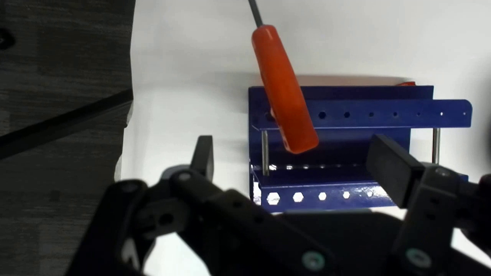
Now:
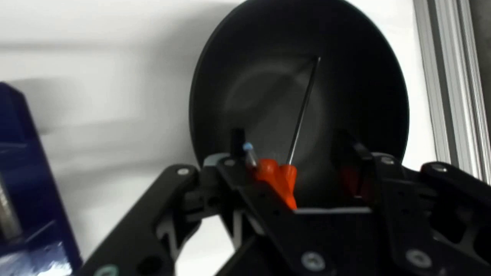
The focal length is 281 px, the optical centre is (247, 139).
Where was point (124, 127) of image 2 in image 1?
[453, 131]
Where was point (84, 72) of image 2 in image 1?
[439, 91]
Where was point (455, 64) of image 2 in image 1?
out of view
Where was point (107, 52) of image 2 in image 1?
[455, 79]
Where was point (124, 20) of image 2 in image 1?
[470, 57]
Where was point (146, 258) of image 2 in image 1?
on the gripper
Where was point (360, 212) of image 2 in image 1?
on the gripper
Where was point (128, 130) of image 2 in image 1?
[455, 133]
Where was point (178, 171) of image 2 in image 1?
on the gripper
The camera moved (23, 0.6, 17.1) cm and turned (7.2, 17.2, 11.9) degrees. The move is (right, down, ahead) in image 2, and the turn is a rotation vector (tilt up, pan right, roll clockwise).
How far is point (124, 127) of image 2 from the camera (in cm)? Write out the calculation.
In image 1: (453, 131)
Lens distortion: small
Without the rotation = (453, 131) rotated by (-7.2, -17.2, -11.9) degrees = (342, 137)
Shift in x = 342 - 124 = 218 px
Pixels from centre = 342 - 247 = 95 px
Depth = (focal length × move right - pixels from centre × move ahead) / shift = (281 × 23 - 95 × 17.1) / 218 = (6463 - 1624.5) / 218 = 4838.5 / 218 = 22.2 cm
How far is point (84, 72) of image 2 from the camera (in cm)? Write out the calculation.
In image 1: (439, 91)
Lens distortion: small
Without the rotation = (439, 91) rotated by (-7.2, -17.2, -11.9) degrees = (324, 106)
Shift in x = 324 - 84 = 240 px
Pixels from centre = 324 - 247 = 77 px
Depth = (focal length × move right - pixels from centre × move ahead) / shift = (281 × 23 - 77 × 17.1) / 240 = (6463 - 1316.7) / 240 = 5146.3 / 240 = 21.4 cm
